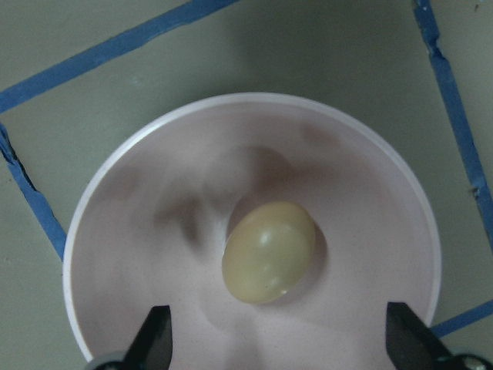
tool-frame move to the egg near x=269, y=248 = 0.2 cm left / 2.6 cm up / 1.4 cm forward
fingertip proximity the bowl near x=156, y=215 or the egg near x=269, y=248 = the egg
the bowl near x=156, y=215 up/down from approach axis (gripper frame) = 3.9 cm up
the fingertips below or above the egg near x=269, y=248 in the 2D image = below
